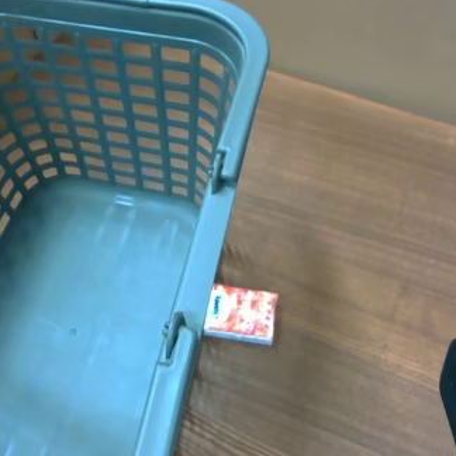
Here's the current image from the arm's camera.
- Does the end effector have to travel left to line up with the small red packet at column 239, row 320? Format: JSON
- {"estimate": false}
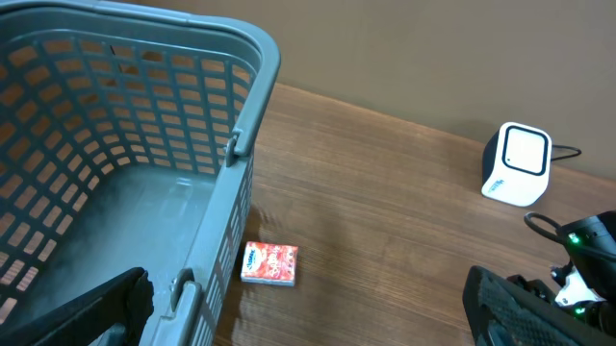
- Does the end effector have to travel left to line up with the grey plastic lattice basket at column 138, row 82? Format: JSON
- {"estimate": true}
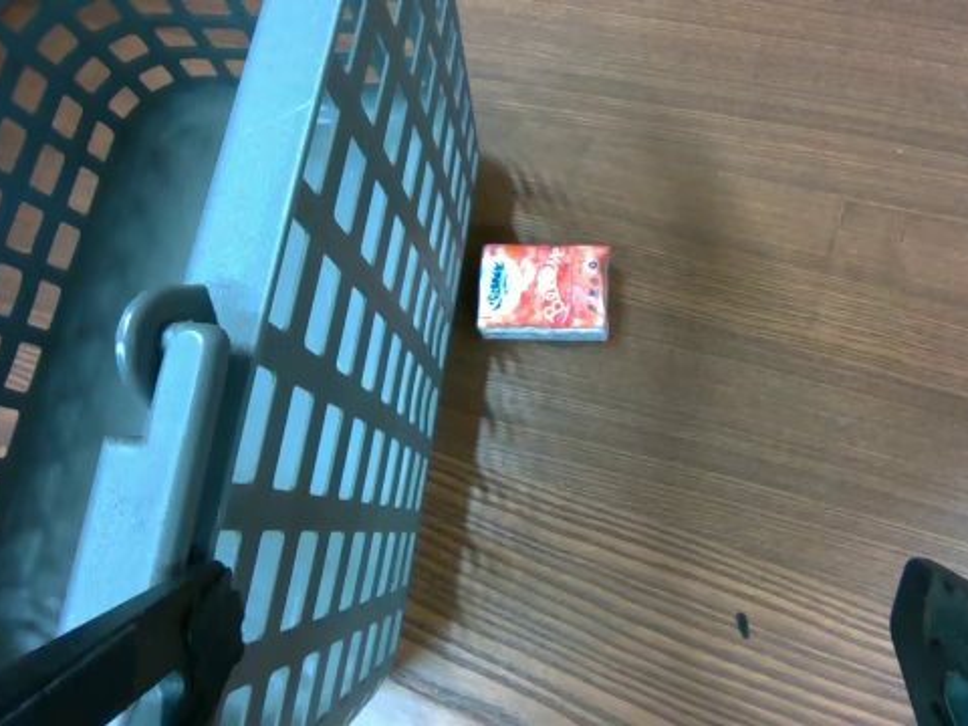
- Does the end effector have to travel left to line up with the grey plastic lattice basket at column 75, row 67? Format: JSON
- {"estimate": true}
